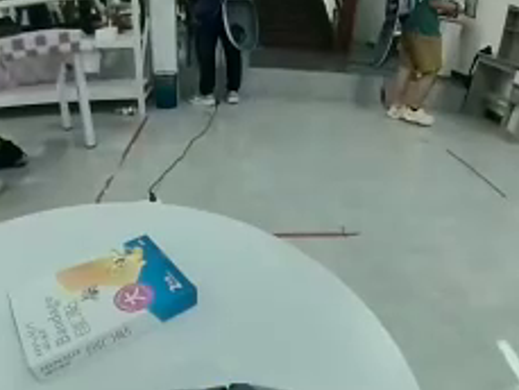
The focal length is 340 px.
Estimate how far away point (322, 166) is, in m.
1.969
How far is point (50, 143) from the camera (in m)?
2.121
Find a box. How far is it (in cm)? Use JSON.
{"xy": [73, 314], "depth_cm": 23.0}
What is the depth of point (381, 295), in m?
1.158
